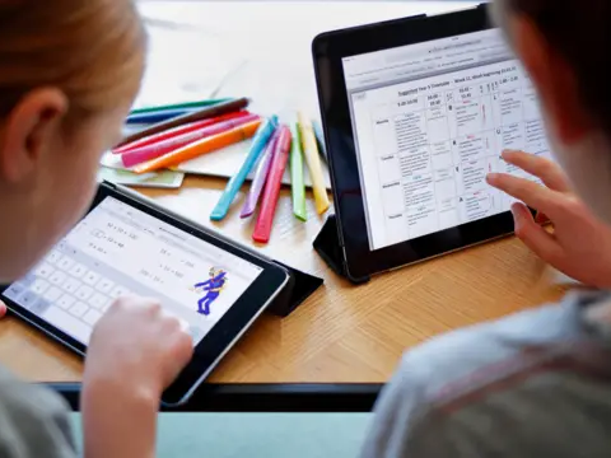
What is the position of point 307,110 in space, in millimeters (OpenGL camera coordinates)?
(2, 134, -952)

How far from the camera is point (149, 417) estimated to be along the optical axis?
24.4 inches

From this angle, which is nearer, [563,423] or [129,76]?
[563,423]

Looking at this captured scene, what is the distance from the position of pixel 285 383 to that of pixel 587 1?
381mm

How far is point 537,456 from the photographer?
441 millimetres

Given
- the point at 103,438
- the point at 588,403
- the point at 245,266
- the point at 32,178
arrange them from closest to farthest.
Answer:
1. the point at 588,403
2. the point at 32,178
3. the point at 103,438
4. the point at 245,266

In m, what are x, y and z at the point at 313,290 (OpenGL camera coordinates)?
(0.01, -0.05, -0.73)

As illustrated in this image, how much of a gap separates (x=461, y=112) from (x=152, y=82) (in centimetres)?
42

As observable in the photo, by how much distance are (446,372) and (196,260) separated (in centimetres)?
32

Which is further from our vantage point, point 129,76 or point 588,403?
point 129,76

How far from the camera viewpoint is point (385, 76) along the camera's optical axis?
75 centimetres

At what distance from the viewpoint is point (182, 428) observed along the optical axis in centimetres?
134

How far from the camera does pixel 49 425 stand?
0.52m

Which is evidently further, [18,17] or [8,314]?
[8,314]

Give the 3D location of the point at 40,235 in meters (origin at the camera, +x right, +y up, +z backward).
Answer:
(-0.18, 0.00, -0.57)

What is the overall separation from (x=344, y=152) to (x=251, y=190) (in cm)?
12

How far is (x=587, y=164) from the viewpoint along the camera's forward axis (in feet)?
1.47

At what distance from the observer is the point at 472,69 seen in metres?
0.78

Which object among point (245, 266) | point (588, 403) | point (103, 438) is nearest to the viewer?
point (588, 403)

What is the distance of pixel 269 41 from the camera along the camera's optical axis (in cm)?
111

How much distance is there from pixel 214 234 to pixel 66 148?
24 centimetres

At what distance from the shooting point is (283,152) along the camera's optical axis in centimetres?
87

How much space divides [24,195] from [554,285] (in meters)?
0.46
